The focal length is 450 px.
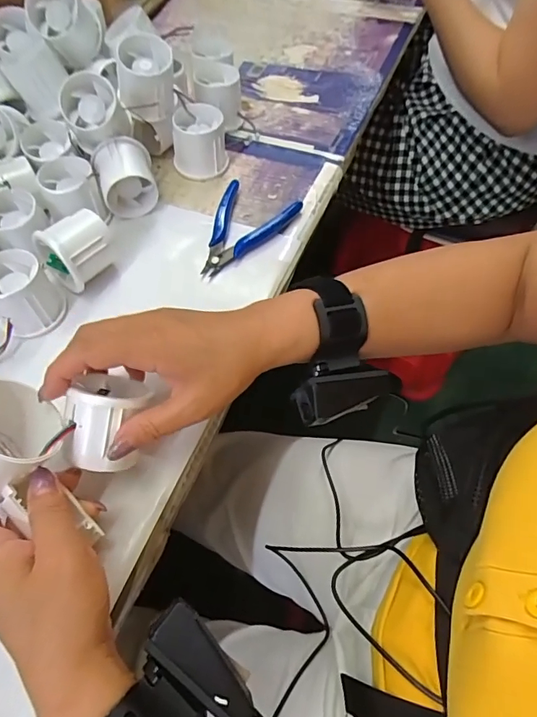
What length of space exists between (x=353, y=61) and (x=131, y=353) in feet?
1.86

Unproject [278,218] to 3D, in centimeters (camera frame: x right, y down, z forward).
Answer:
(0.8, -13.2, 44.1)

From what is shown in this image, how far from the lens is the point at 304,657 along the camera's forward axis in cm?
41.3

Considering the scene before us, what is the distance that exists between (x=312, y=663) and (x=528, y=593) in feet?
0.92

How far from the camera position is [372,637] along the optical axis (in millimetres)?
322

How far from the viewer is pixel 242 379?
288 mm

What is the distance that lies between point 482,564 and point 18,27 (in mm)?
617

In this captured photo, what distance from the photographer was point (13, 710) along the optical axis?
0.24 metres

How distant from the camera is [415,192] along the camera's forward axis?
29.21 inches

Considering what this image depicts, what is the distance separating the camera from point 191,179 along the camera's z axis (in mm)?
491

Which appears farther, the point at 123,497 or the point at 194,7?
the point at 194,7

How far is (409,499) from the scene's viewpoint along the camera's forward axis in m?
0.43

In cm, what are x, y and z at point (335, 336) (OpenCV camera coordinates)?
(4.4, -1.4, 30.8)

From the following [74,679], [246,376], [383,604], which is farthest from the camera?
[383,604]

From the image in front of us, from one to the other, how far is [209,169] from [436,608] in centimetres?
44.9

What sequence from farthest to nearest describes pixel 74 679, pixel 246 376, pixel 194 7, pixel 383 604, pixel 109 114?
pixel 194 7, pixel 109 114, pixel 383 604, pixel 246 376, pixel 74 679

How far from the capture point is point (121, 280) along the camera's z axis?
41.6 cm

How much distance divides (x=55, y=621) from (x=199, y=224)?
35.7 cm

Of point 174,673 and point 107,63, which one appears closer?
point 174,673

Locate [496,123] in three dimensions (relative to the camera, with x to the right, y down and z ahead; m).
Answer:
(0.294, -0.304, 0.627)

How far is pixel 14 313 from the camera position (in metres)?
0.37

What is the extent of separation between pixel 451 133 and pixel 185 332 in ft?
2.07

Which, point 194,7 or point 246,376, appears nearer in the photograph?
point 246,376
